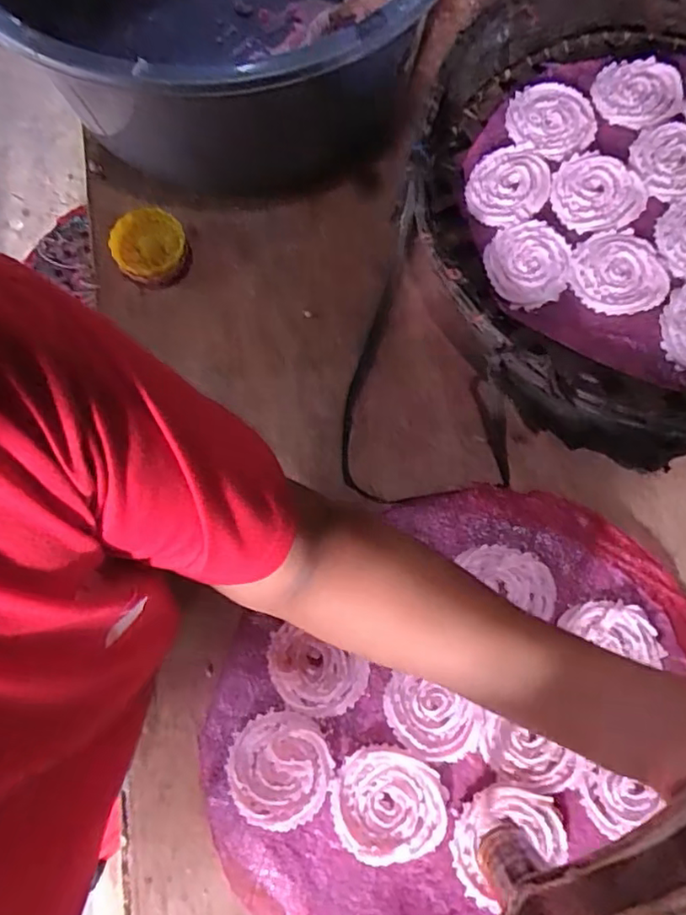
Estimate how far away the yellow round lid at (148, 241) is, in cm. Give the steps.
Endpoints: (107, 246), (189, 246)
Actual size ~ 7.1 cm
Apparent size = 189 - 107 = 82 px
Focal length ~ 600 px
Distance = focal length * actual size / apparent size = 600 * 7.1 / 82 = 52.0 cm
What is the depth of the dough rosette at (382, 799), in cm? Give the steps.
Endpoints: (384, 748), (384, 867)
Actual size ~ 8.3 cm
Apparent size = 867 - 748 = 119 px
Distance = focal length * actual size / apparent size = 600 * 8.3 / 119 = 41.8 cm
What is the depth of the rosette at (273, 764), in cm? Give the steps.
Endpoints: (279, 711), (279, 832)
Actual size ~ 8.6 cm
Apparent size = 832 - 711 = 121 px
Distance = focal length * actual size / apparent size = 600 * 8.6 / 121 = 42.6 cm
